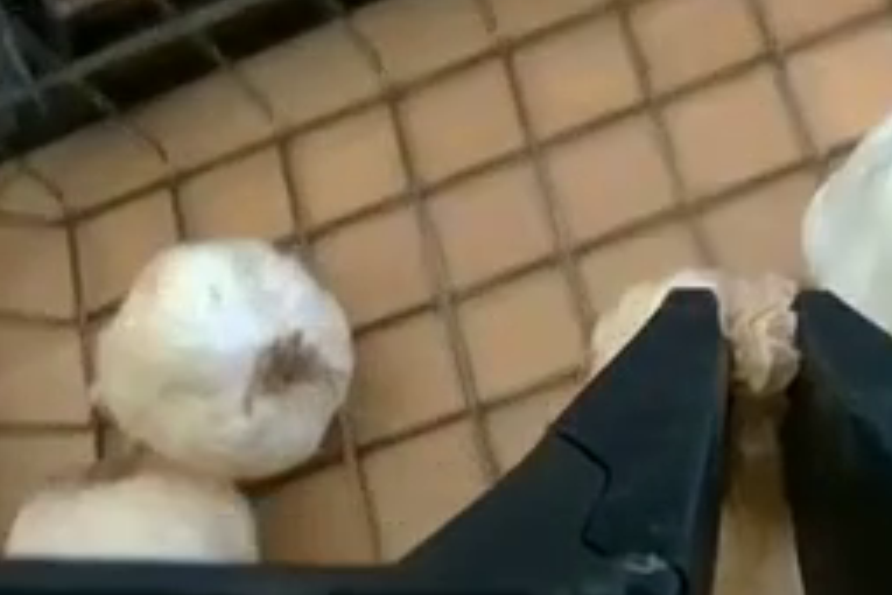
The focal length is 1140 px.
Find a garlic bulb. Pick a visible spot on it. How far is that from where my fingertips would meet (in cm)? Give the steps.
Where the fingertips would meet: pixel (720, 350), depth: about 11.0 cm
Garlic bulb: pixel (229, 351), depth: about 21.5 cm
Ahead = object depth - fingertip depth = 21.5 - 11.0 = 10.5 cm
Right of the fingertips: about -8.3 cm
Down from the fingertips: about 1.9 cm
Distance = sqrt(ahead^2 + right^2 + down^2) = sqrt(10.5^2 + (-8.3)^2 + 1.9^2) = 13.5 cm
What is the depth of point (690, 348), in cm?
9.0
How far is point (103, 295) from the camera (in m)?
0.273
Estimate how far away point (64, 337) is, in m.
0.272
